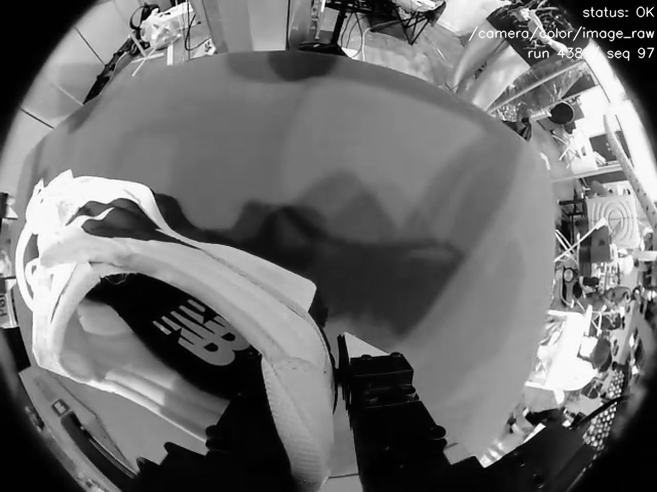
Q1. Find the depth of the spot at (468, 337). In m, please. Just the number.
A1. 0.238

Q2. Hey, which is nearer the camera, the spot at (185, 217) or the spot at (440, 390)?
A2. spot at (185, 217)

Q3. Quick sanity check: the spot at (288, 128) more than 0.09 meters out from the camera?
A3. Yes

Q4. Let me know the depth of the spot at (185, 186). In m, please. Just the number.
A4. 0.183

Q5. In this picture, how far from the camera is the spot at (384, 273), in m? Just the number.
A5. 0.215

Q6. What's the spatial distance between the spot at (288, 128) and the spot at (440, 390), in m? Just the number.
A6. 0.390

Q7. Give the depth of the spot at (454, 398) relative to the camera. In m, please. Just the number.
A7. 0.239

